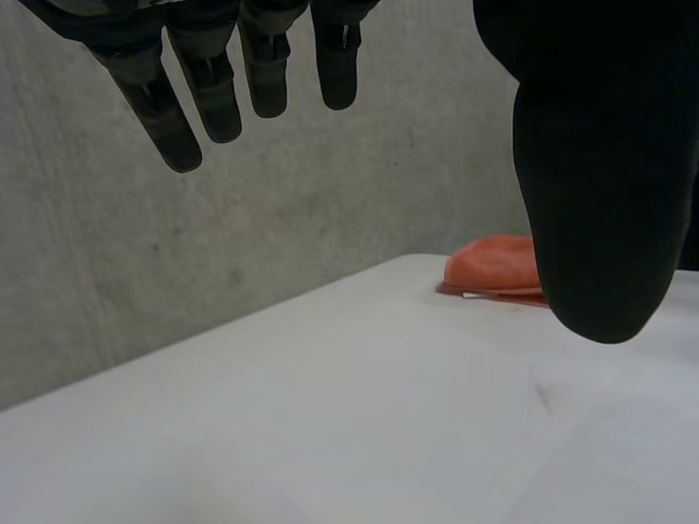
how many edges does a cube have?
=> twelve edges
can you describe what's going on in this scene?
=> a dark robot hand with its fingers spread reaches in from the top of the view over a white surface. a soft-looking orange item sits toward the far side, partly hidden behind the thumb. behind it all is a plain grey wall that looks like concrete.
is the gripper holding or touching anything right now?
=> no, its fingers are open and not holding or touching anything.
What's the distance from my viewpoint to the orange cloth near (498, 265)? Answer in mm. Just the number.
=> 612
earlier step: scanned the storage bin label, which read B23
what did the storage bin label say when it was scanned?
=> the storage bin label said B23.
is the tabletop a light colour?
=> yes, it's white
